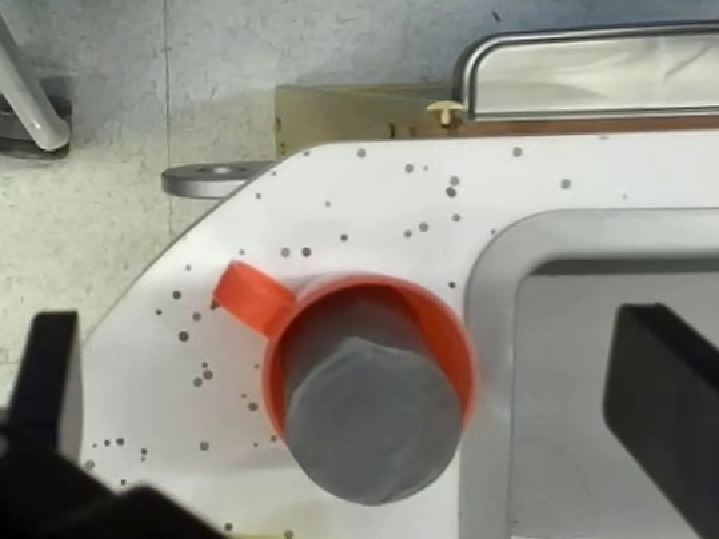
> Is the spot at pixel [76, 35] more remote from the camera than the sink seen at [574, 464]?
yes
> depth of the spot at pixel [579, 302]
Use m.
0.385 m
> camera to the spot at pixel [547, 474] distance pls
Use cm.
39.4 cm
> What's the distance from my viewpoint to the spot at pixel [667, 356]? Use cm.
15.4 cm
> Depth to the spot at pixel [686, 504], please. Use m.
0.150 m
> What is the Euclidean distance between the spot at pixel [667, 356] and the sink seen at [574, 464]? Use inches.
9.9 in
